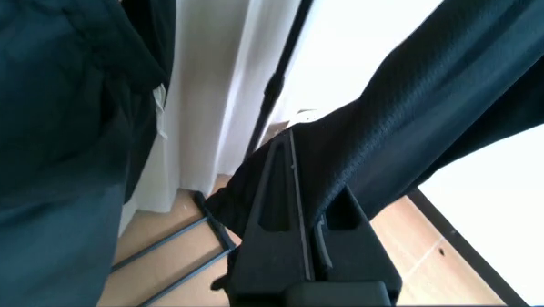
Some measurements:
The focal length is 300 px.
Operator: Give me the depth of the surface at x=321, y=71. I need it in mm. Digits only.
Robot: 973
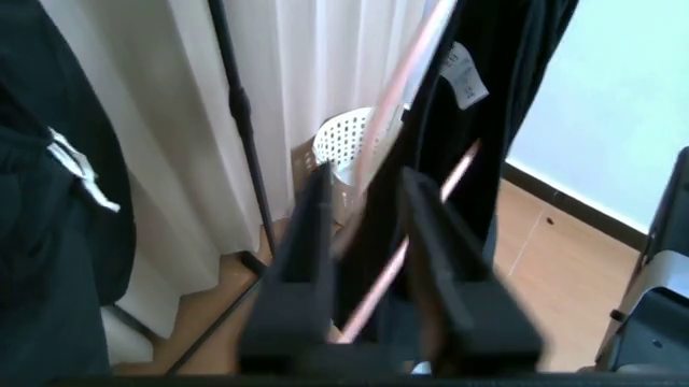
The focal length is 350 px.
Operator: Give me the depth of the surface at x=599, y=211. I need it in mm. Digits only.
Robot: 1371
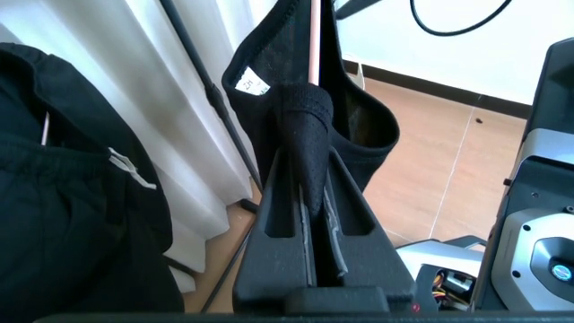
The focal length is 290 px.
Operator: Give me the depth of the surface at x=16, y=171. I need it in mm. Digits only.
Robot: 315
